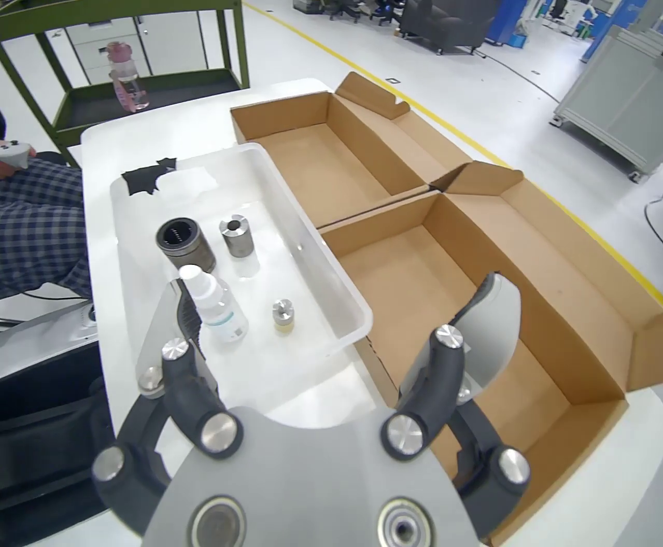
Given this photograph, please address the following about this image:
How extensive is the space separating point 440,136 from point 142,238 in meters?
0.642

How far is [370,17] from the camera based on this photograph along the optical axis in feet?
10.935

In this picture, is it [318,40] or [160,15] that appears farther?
[318,40]

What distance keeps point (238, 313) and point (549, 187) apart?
2.076 meters

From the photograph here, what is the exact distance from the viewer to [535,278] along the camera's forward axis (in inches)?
11.93

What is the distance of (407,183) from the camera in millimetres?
398

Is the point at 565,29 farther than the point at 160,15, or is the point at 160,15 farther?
the point at 565,29

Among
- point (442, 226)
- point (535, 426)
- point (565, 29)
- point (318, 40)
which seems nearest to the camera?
point (535, 426)

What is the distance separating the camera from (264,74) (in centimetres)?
196.1

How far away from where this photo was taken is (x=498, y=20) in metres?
2.763

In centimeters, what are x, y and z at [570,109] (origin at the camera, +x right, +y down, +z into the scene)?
(193.2, -130.7, 180.4)

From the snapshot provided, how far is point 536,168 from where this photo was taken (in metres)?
1.640

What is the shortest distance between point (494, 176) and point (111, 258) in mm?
608

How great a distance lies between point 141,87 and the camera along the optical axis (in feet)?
2.650

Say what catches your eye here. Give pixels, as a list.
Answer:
- clear tray [311,243]

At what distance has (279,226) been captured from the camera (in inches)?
14.96

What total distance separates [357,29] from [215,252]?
4118 mm

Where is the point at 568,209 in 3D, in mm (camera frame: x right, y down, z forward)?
(1456, -388, 1459)
